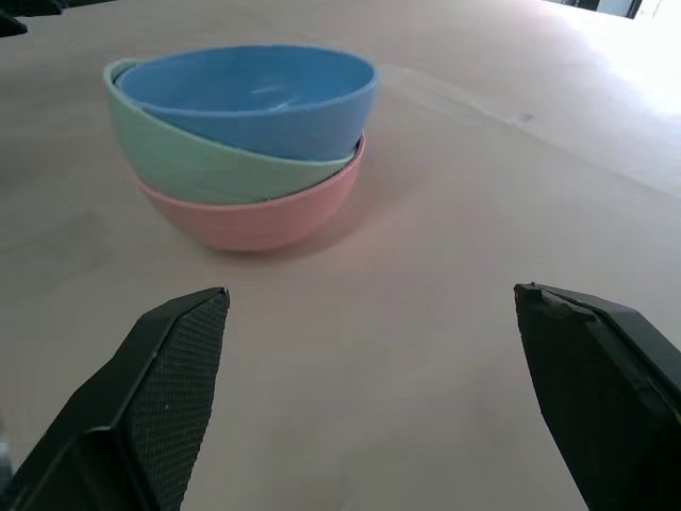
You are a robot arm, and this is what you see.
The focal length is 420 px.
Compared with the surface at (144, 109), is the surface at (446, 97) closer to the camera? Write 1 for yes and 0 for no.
0

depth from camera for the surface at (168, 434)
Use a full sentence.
The distance between the lens and the surface at (168, 434) is 6.7 cm.

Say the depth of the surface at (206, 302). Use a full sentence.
The camera is separated from the surface at (206, 302) by 8.8 cm.

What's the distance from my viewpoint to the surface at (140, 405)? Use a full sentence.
The surface at (140, 405) sits 6.0 cm from the camera.

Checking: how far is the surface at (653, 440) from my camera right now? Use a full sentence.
The depth at the surface at (653, 440) is 5.7 cm.

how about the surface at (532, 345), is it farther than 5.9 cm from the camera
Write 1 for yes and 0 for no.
1

